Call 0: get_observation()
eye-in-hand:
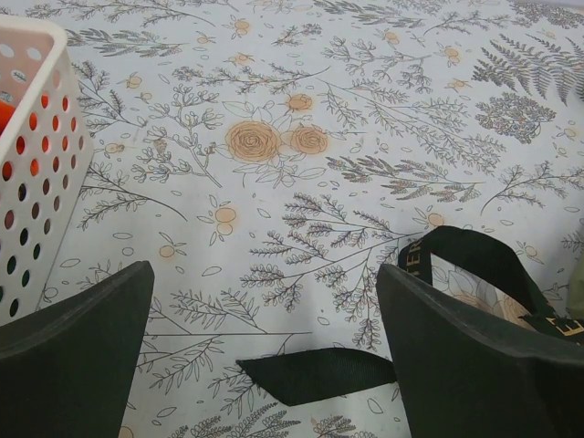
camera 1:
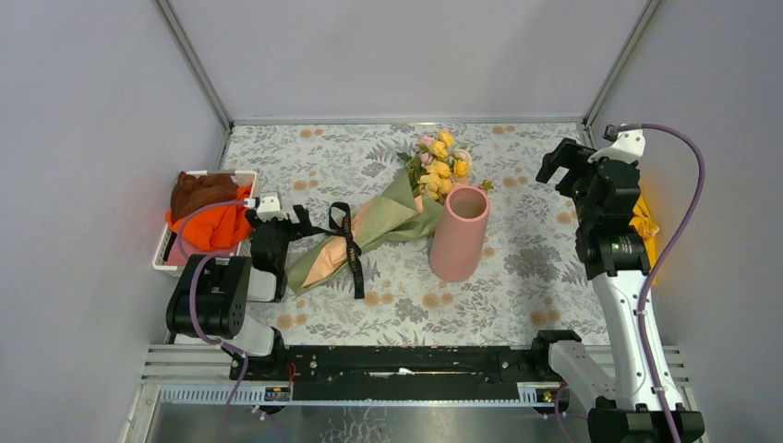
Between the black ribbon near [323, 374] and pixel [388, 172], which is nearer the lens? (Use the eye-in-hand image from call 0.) black ribbon near [323, 374]
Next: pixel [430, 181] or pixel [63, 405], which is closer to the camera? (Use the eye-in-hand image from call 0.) pixel [63, 405]
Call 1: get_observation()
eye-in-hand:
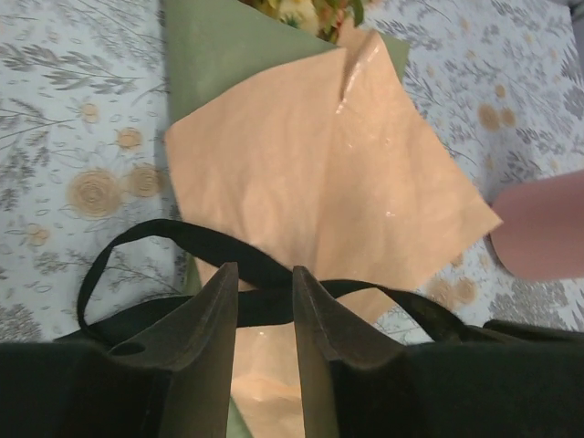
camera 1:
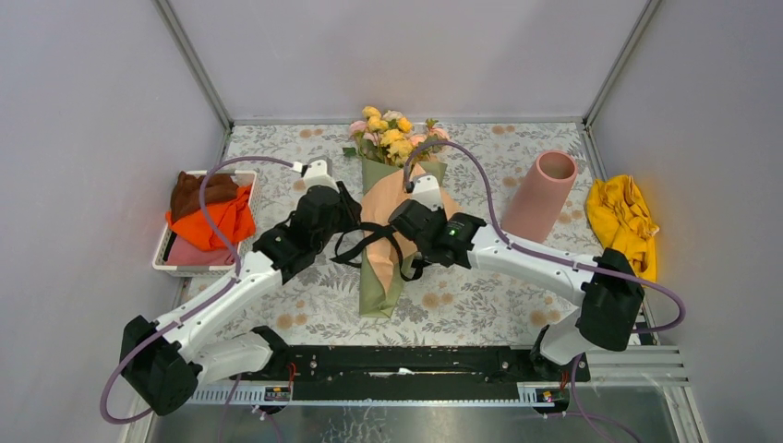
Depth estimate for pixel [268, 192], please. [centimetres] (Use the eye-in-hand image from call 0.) 25.7
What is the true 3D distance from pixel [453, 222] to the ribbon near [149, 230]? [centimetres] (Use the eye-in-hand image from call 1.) 25.8
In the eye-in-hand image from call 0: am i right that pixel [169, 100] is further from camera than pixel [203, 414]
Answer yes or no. Yes.
